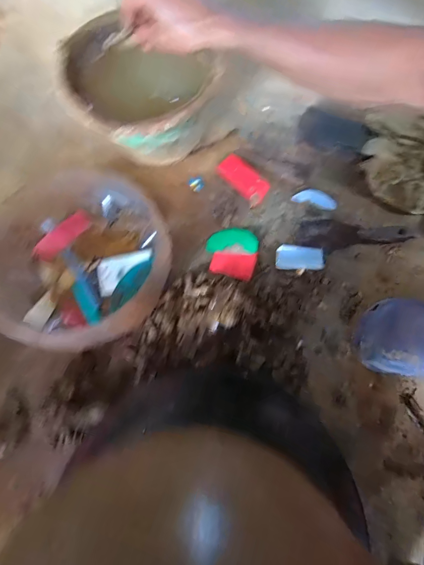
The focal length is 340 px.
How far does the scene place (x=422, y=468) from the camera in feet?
1.58

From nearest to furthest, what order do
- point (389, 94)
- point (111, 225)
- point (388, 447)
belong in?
point (389, 94)
point (388, 447)
point (111, 225)

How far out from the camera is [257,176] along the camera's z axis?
23.81 inches

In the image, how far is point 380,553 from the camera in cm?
46.3

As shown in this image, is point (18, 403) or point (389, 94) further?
point (18, 403)

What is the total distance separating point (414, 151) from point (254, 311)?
37.4 centimetres

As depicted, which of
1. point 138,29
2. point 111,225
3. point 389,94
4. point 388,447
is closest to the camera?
point 389,94

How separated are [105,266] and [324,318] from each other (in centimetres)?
35.6

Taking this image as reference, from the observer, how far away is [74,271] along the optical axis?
22.60 inches

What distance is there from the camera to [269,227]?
1.904ft

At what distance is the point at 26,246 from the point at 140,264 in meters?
0.17

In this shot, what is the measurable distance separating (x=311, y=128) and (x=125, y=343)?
1.628ft

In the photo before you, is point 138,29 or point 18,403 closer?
point 138,29

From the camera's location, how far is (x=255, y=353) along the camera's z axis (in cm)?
51.3

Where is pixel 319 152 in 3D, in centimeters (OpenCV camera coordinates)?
(20.8, -25.0, 60.3)

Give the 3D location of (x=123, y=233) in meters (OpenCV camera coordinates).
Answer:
(-0.144, -0.090, 0.576)

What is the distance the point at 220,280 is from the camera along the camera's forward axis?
55.1 centimetres

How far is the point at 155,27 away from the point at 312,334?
1.534 feet

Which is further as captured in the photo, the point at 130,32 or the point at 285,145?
the point at 285,145

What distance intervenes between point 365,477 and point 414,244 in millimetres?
363

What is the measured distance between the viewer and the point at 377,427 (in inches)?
19.88

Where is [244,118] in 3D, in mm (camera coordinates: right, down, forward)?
(68, -333, 636)

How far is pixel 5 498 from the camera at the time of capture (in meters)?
0.51
